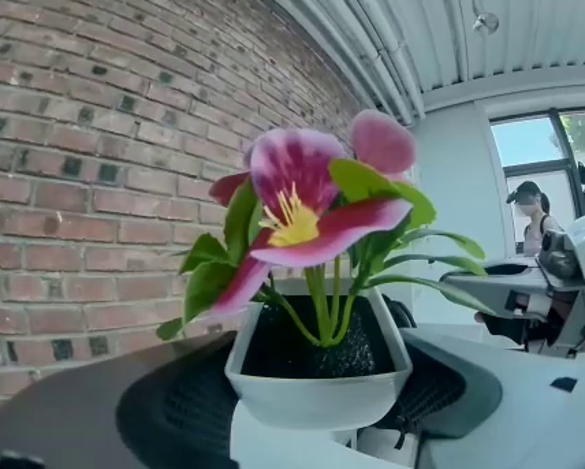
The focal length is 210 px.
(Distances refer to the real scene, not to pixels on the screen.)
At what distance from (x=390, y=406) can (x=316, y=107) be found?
1.203m

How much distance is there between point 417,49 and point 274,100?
176.9 cm

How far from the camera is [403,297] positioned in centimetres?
100.5

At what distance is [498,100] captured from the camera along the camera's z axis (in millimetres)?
1360

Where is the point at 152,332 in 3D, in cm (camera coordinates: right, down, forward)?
(-32.0, 21.9, 40.6)

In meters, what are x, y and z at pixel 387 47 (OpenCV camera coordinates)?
(0.622, -1.330, 1.041)

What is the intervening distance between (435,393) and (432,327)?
1132 mm

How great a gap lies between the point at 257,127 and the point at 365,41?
1.130m

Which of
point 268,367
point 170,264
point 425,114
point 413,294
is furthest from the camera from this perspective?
point 425,114

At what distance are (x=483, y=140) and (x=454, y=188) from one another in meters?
0.653

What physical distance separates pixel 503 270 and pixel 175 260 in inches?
23.39

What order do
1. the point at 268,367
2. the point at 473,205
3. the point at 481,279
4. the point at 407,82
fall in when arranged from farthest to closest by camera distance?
the point at 473,205
the point at 407,82
the point at 481,279
the point at 268,367

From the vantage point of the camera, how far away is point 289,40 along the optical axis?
86.5 cm

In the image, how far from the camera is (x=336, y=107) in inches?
46.55

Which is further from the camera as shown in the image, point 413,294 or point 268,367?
point 413,294

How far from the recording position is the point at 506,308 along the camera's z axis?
114 mm

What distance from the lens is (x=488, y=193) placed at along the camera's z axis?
1.479 m

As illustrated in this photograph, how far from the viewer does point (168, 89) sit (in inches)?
17.87

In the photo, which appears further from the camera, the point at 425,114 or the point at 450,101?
the point at 425,114

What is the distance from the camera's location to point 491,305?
0.415 feet

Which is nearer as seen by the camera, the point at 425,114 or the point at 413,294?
the point at 413,294

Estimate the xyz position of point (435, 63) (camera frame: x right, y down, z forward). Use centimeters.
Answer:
(138.6, -175.7, 140.6)

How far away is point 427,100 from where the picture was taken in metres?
1.836
